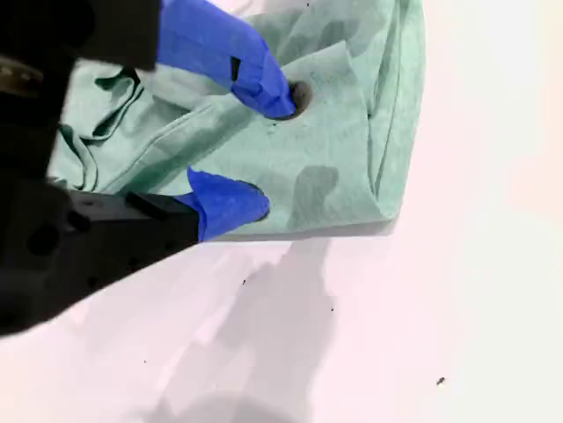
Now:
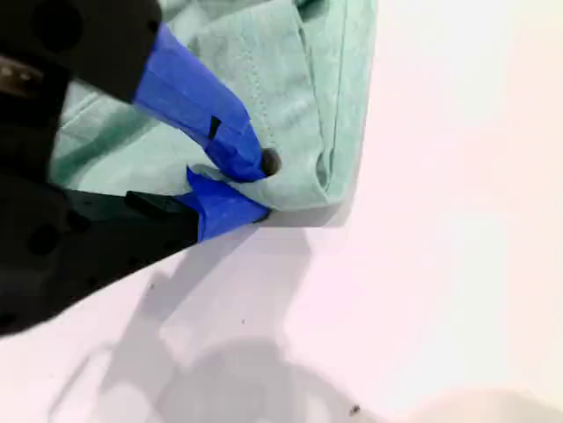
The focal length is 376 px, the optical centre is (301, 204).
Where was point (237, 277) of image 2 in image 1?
[305, 271]
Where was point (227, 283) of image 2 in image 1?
[296, 276]
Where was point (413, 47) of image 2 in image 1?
[462, 78]
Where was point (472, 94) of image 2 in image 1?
[517, 119]
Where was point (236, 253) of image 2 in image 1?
[303, 250]
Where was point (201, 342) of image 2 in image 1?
[274, 327]
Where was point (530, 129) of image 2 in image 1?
out of view
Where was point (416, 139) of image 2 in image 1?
[468, 155]
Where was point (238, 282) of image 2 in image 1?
[307, 276]
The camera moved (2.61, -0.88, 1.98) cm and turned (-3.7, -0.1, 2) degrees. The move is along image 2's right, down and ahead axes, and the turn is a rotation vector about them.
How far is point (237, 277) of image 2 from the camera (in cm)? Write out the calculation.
In image 1: (305, 271)
Lens distortion: too large to triangulate
Depth ≈ 13.8 cm
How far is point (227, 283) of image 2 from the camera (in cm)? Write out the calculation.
In image 1: (296, 276)
Lens distortion: too large to triangulate
Depth ≈ 13.8 cm
